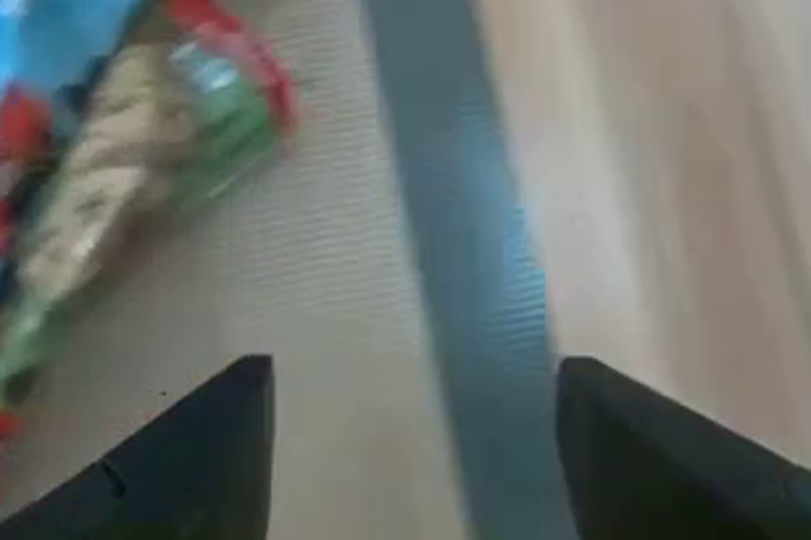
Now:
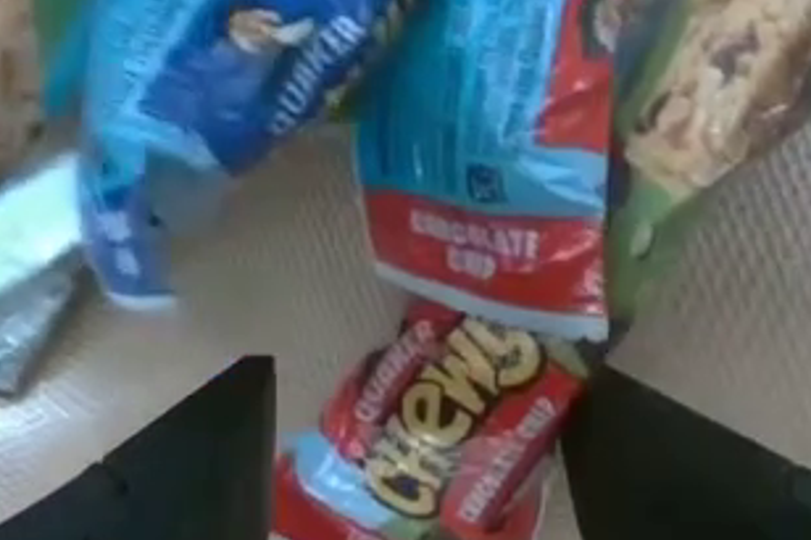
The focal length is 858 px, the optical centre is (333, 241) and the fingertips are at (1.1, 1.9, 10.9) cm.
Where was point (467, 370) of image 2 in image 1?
out of view
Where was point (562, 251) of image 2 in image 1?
out of view
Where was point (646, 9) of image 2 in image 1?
[44, 174]
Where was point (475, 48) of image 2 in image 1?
out of view
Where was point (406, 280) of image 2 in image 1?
out of view
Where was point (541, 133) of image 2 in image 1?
out of view
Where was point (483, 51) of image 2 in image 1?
out of view
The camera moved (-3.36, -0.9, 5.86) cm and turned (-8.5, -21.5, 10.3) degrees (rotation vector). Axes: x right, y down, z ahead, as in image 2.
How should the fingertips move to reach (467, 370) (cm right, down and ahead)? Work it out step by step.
Same point in image 1: out of view, so can't triangulate
Depth ≈ 10.8 cm
Right of the camera = (x - centre x) · depth / focal length = (467 - 333) · 10.8 / 858 = 1.7 cm
Down from the camera = (y - centre y) · depth / focal length = (370 - 241) · 10.8 / 858 = 1.6 cm
From the fingertips = (right, down, depth) - fingertips = (1.7, 1.6, 10.8) - (1.1, 1.9, 10.9) = (0.6, -0.3, -0.1) cm
Would the fingertips close on that exact spot? yes
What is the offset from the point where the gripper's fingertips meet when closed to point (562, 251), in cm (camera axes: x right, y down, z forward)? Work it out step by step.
Same point in image 1: out of view, so can't triangulate
Depth ≈ 9.6 cm
Right of the camera = (x - centre x) · depth / focal length = (562 - 333) · 9.6 / 858 = 2.6 cm
Down from the camera = (y - centre y) · depth / focal length = (251 - 241) · 9.6 / 858 = 0.1 cm
From the fingertips = (right, down, depth) - fingertips = (2.6, 0.1, 9.6) - (1.1, 1.9, 10.9) = (1.5, -1.8, -1.3) cm
Would the fingertips close on that exact spot? no
